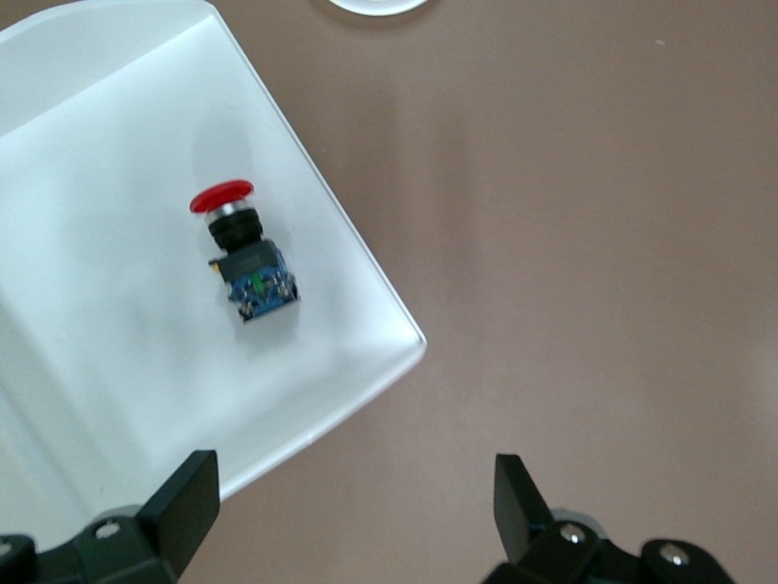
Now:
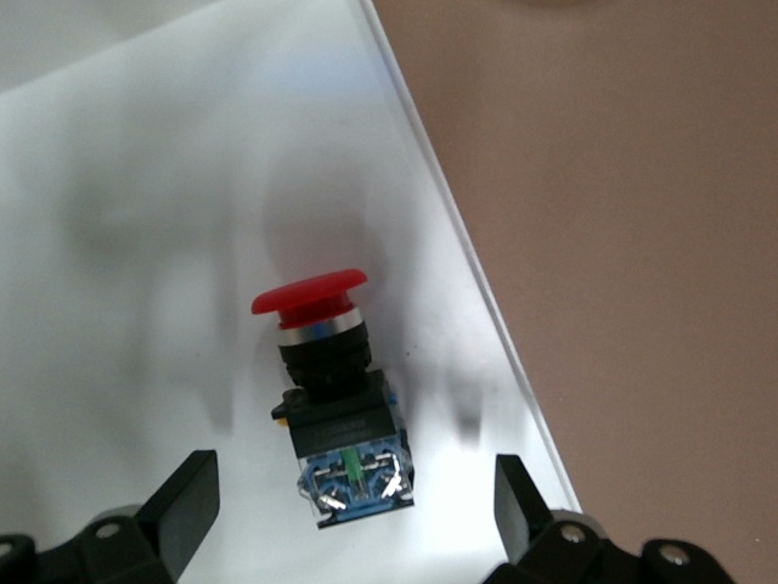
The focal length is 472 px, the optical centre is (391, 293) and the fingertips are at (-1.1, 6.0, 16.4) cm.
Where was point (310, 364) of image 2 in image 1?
[224, 229]
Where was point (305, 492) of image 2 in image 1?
[233, 303]
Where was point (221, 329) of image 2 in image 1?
[176, 233]
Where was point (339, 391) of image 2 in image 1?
[244, 244]
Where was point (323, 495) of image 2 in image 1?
[243, 305]
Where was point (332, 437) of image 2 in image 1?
[242, 267]
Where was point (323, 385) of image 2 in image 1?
[233, 240]
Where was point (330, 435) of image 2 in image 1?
[241, 266]
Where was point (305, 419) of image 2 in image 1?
[226, 260]
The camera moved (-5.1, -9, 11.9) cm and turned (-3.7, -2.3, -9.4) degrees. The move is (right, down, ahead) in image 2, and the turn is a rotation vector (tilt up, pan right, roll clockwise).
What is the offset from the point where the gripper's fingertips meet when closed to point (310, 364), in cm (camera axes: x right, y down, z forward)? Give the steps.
Same point in image 1: (224, 229)
Lens distortion: small
Corrected for the turn = (224, 229) rotated by (3.7, 2.3, 9.4) degrees = (258, 174)
Shift in y = 174 - 364 = -190 px
Pixels from centre = 174 - 293 = -119 px
Depth = (focal length · move down - pixels from centre · move ahead) / shift = (472 · (-9) - (-119) · 11.9) / (-190) = (-4248 - (-1416.1)) / (-190) = -2831.9 / (-190) = 14.9 cm
Right of the camera = (x - centre x) · depth / focal length = (310 - 391) · 14.9 / 472 = -2.6 cm
Down from the camera = (y - centre y) · depth / focal length = (364 - 293) · 14.9 / 472 = 2.2 cm
From the fingertips = (right, down, depth) - fingertips = (-2.6, 2.2, 14.9) - (-1.1, 6.0, 16.4) = (-1.5, -3.8, -1.5) cm
Between the fingers? no
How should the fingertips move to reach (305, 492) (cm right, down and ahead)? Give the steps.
Same point in image 1: (233, 303)
Lens distortion: small
Corrected for the turn = (233, 303) rotated by (3.7, 2.3, 9.4) degrees = (256, 249)
Shift in y = 249 - 492 = -243 px
Pixels from centre = 249 - 293 = -44 px
Depth = (focal length · move down - pixels from centre · move ahead) / shift = (472 · (-9) - (-44) · 11.9) / (-243) = (-4248 - (-523.6)) / (-243) = -3724.4 / (-243) = 15.3 cm
Right of the camera = (x - centre x) · depth / focal length = (305 - 391) · 15.3 / 472 = -2.8 cm
Down from the camera = (y - centre y) · depth / focal length = (492 - 293) · 15.3 / 472 = 6.5 cm
From the fingertips = (right, down, depth) - fingertips = (-2.8, 6.5, 15.3) - (-1.1, 6.0, 16.4) = (-1.7, 0.5, -1.1) cm
Between the fingers? yes
